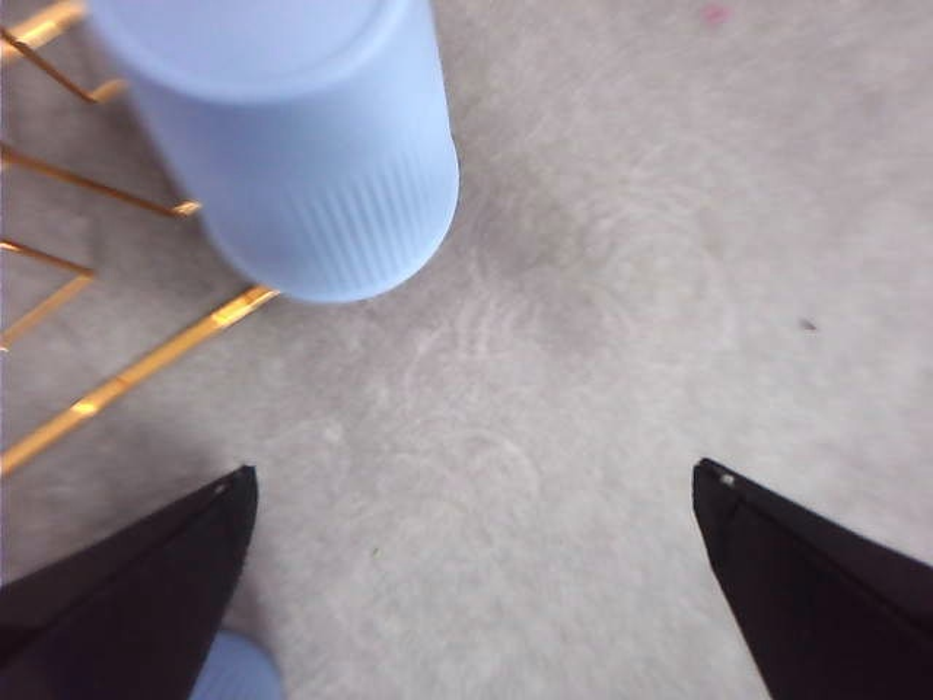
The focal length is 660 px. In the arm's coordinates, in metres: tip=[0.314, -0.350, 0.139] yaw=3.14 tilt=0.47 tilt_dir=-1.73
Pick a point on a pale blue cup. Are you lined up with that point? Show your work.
Pale blue cup: at (296, 113)
Where the gripper would land: (453, 454)
Error right in the image ~ -0.033 m
Error up in the image ~ 0.066 m
Image right, in the arm's axes = (cos(yaw), sin(yaw)) = (cos(3.14), sin(3.14)) = (-1.000, 0.002)
Image up, in the arm's axes = (-sin(yaw), cos(yaw)) = (-0.002, -1.000)
Move = error right * image right + error up * image up = -0.033 * (-1.000, 0.002) + 0.066 * (-0.002, -1.000) = (0.033, -0.066) m
New position = tip + move = (0.314, -0.350) + (0.033, -0.066) = (0.347, -0.416) m
Distance to move = sqrt(0.033**2 + (-0.066)**2) = 0.074 m
Lined up (within 0.02 m)? 0.074 >= 0.02, so no
